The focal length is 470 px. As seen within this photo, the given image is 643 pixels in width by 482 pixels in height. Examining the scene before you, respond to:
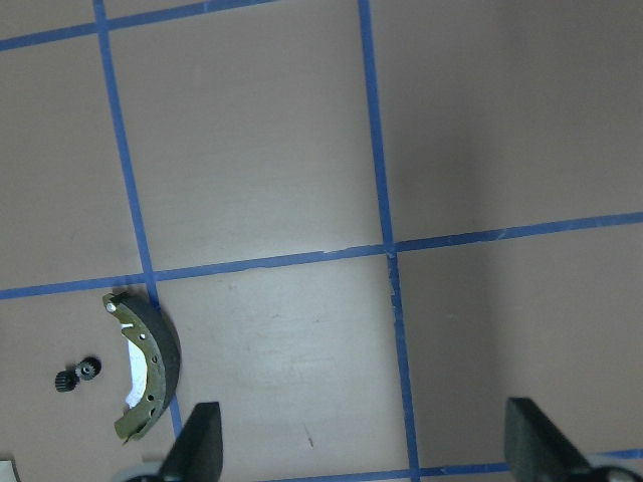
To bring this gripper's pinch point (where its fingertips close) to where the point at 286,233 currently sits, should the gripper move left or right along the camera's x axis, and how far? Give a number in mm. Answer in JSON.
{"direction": "left", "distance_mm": 49}

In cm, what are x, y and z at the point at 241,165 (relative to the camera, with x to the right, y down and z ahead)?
(-7.9, -7.5, 44.6)

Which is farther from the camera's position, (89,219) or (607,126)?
(89,219)

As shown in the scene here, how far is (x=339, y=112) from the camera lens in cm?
43.2

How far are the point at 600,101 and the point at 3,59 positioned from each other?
22.03 inches

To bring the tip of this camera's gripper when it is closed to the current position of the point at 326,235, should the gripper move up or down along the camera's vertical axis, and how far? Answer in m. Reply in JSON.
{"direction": "up", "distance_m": 0.065}

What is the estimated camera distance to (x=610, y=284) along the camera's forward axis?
43.7cm

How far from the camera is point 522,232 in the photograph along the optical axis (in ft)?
1.430

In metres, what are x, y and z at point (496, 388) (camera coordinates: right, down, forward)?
(0.171, 0.144, 0.461)

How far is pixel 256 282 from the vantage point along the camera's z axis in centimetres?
46.3

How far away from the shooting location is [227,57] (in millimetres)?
432

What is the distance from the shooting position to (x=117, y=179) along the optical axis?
1.502 ft

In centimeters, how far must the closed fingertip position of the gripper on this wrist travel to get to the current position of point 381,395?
32.9

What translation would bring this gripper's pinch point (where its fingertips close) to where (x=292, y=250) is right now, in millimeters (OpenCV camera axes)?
(-43, -50, 295)

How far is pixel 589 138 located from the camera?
1.374ft

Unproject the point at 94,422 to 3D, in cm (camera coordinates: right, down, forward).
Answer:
(-24.7, 19.3, 50.1)

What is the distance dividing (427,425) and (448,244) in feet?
0.612

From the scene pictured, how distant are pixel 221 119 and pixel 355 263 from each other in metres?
0.187

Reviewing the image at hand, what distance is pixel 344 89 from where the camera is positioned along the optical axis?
1.406 feet

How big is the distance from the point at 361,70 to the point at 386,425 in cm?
34.9

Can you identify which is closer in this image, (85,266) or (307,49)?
(307,49)

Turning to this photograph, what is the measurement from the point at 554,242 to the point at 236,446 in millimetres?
380

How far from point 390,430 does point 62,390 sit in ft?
1.121

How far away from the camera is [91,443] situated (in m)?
0.505
